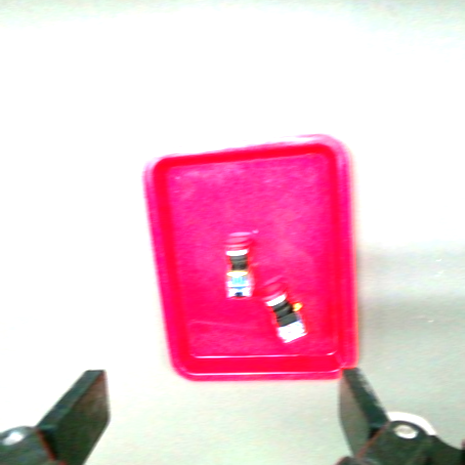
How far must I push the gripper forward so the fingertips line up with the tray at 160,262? 15.6 inches
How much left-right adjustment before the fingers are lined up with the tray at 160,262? left 4.6 inches
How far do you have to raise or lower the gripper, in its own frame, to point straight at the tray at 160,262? up 0.1 inches
